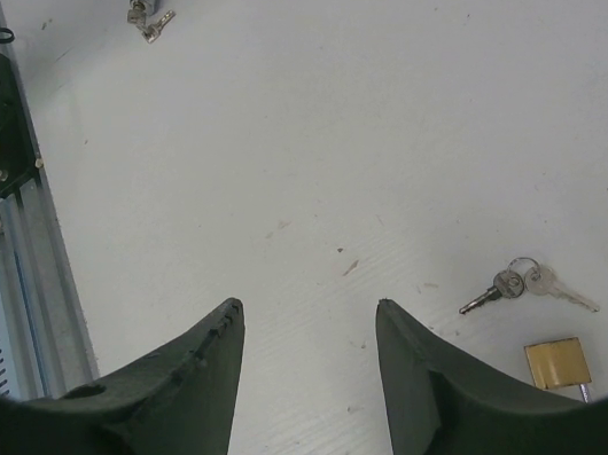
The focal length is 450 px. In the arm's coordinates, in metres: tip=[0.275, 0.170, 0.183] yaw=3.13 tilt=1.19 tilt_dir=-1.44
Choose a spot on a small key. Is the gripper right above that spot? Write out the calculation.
Small key: pixel (540, 281)
Where the gripper would land: (396, 348)
Offset right in the image ≈ 0.094 m
Offset up in the image ≈ 0.038 m
Image right, in the arm's axes = (cos(yaw), sin(yaw)) = (cos(3.13), sin(3.13)) = (-1.000, 0.012)
Image up, in the arm's axes = (-sin(yaw), cos(yaw)) = (-0.012, -1.000)
Move = offset right · image right + offset up · image up = 0.094 · (-1.000, 0.012) + 0.038 · (-0.012, -1.000) = (-0.094, -0.037) m
Goal = tip + move = (0.275, 0.170) + (-0.094, -0.037) = (0.181, 0.133) m
Length of the move = √((-0.094)² + (-0.037)²) = 0.101 m
Lined up (within 0.02 m)? 0.101 ≥ 0.02, so no
